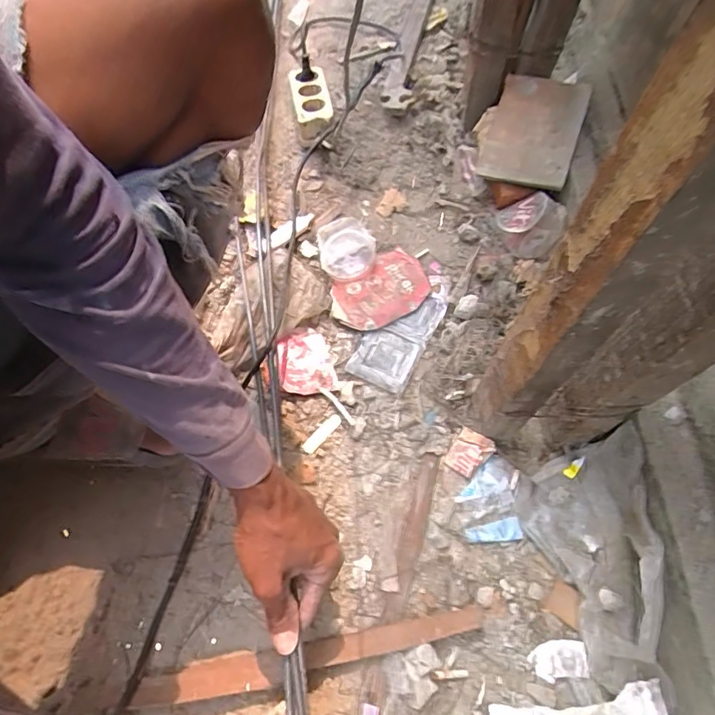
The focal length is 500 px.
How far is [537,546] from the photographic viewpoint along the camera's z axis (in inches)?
22.30

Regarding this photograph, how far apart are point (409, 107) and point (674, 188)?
26.46 inches

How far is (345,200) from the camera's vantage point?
0.758m

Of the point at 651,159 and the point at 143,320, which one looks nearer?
the point at 651,159

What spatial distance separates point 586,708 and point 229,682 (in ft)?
1.156

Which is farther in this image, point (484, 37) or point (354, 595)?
point (484, 37)

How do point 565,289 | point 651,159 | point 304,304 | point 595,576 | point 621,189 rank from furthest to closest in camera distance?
1. point 304,304
2. point 595,576
3. point 565,289
4. point 621,189
5. point 651,159

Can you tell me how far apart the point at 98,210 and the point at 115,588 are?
39.7cm

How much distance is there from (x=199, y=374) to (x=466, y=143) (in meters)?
0.616

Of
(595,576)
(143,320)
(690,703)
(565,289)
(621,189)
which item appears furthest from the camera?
(595,576)

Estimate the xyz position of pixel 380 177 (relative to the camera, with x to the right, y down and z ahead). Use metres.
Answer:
(0.035, -0.280, 0.778)

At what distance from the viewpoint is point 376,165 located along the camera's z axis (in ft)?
2.589

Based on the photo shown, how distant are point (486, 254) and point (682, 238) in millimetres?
463

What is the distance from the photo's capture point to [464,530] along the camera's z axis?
1.869 ft

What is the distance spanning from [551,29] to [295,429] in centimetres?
64.1

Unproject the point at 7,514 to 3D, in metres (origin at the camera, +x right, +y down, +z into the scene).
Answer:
(-0.343, 0.154, 0.490)

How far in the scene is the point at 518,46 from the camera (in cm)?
70.2

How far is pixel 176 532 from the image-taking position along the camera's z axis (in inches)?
21.75

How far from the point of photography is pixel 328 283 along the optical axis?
27.08 inches

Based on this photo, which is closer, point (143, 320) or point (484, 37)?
point (143, 320)

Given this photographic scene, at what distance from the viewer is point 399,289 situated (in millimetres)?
684

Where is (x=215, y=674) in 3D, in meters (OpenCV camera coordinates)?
(-0.136, 0.304, 0.479)

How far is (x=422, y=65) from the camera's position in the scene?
35.48 inches
